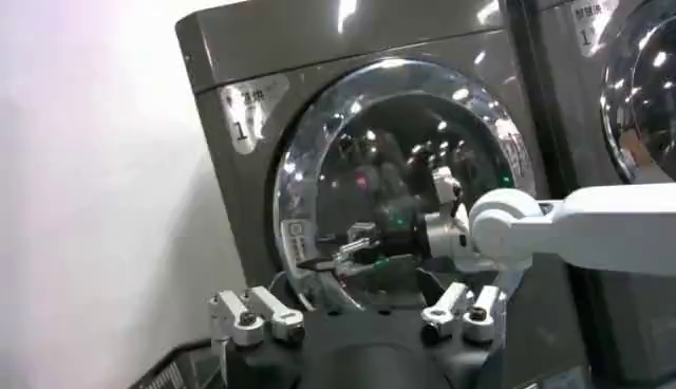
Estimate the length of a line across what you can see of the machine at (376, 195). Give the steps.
Actual size ≈ 71.4 cm
Opposite edges: (233, 229), (541, 157)
Size in pixels = sqrt((541 - 233)^2 + (229 - 157)^2) = 316 px
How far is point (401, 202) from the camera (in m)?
0.693
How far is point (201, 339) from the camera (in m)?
1.480
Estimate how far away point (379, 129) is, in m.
0.703
